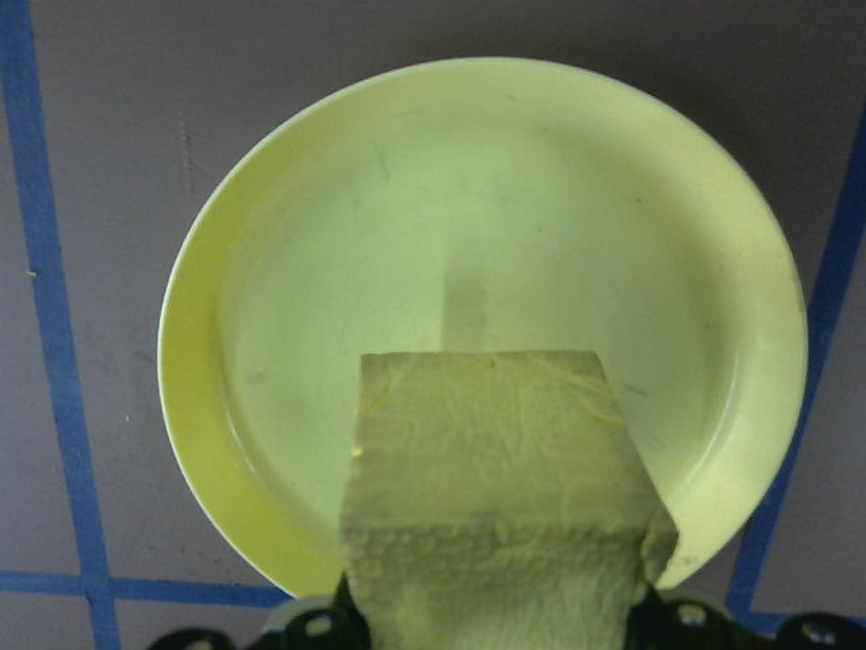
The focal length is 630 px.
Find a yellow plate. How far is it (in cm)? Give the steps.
Position in the image: (464, 203)
Edge pixels: (160, 331), (803, 317)
Span in pixels = sqrt((803 - 160)**2 + (331 - 317)**2) = 643 px
Real span ~ 18.2 cm
Depth = focal length * real span / span in pixels = 630 * 18.2 / 643 = 17.8 cm
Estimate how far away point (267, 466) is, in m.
0.207
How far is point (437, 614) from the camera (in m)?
0.117
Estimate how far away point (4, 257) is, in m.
0.189
